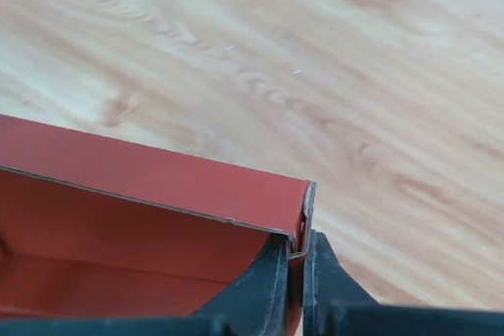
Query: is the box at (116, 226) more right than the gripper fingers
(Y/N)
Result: N
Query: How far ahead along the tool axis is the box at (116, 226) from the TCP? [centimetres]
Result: 1.0
